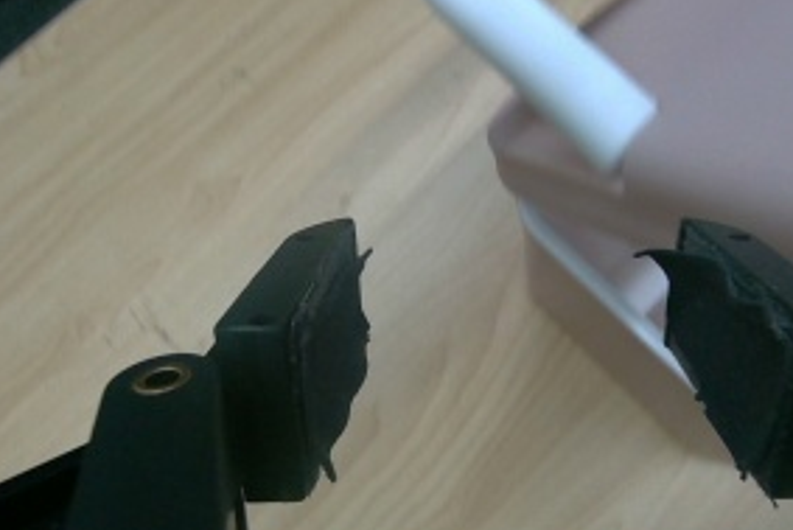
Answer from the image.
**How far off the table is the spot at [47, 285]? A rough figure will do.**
0 centimetres

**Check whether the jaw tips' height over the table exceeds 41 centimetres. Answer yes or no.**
no

